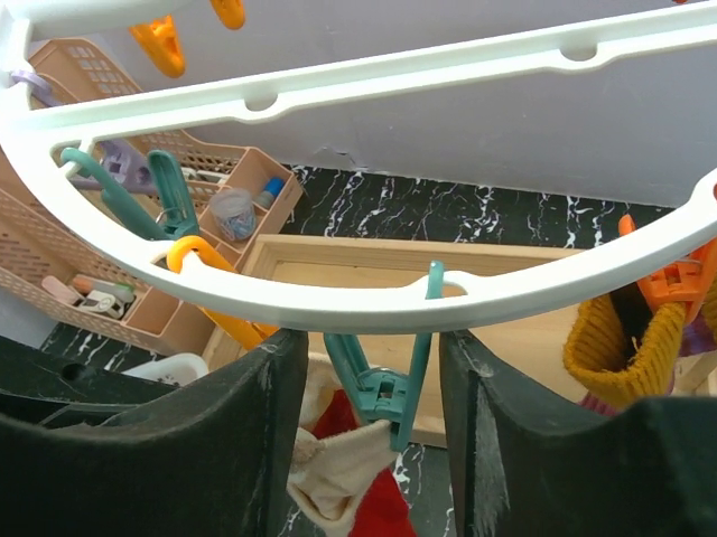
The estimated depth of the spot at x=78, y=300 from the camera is 78.2 cm.
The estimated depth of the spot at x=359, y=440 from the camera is 15.9 cm.
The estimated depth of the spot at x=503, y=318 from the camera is 12.2 cm.
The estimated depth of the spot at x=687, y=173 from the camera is 55.8 cm.
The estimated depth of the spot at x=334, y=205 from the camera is 77.8 cm.
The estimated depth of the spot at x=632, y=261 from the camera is 11.3 cm.
